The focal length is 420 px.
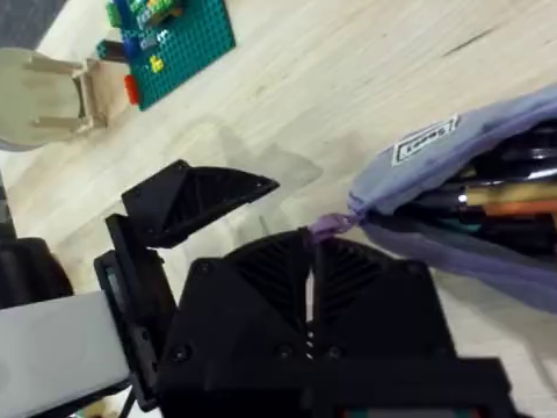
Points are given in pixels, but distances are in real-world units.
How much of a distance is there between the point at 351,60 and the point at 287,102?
67 millimetres

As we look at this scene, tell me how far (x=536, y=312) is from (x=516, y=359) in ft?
0.112

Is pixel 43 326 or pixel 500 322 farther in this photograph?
pixel 500 322

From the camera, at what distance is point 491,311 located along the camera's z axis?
0.871ft

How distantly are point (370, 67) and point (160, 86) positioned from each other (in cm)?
24.6

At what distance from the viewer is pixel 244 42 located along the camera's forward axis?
0.373 metres

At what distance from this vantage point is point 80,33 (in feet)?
1.832

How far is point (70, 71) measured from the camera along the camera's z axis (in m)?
0.548

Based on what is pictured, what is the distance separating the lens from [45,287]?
291 mm

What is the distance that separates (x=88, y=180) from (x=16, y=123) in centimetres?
11.0

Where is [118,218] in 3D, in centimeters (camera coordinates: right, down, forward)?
(-10.4, 0.6, 28.4)

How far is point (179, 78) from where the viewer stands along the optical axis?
0.431 m

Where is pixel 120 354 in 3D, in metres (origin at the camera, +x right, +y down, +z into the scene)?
(-0.094, 0.087, 0.260)

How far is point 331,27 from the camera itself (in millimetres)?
314

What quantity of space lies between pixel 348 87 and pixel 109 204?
1.233ft

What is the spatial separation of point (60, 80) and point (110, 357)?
16.38 inches

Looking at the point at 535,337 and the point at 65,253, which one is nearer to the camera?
the point at 535,337

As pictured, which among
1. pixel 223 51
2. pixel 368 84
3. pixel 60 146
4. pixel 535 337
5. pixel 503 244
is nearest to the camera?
pixel 503 244

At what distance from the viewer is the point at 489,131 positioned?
181mm

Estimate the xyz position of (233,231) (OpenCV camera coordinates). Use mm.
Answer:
(-43, 22, 415)

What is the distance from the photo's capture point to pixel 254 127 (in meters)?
0.378

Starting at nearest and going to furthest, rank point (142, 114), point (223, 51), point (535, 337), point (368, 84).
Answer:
point (535, 337) < point (368, 84) < point (223, 51) < point (142, 114)

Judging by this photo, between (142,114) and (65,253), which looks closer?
(142,114)
